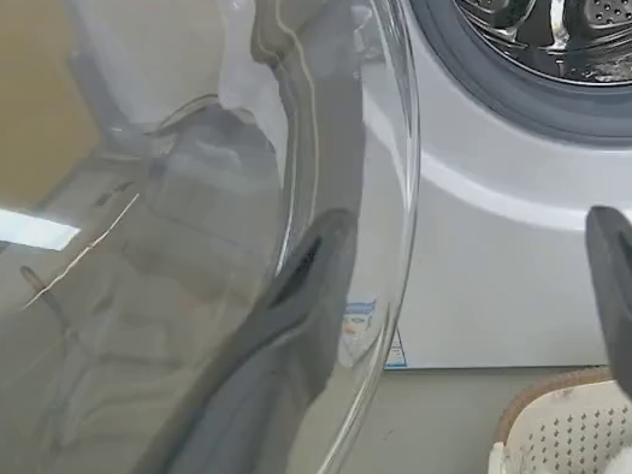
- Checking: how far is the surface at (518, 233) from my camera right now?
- 51.0 centimeters
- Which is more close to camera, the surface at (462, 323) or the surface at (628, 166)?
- the surface at (628, 166)
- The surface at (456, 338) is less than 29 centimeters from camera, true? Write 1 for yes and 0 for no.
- 0
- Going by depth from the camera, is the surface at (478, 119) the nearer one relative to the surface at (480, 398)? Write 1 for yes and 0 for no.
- 1
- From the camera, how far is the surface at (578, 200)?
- 48.6 centimeters
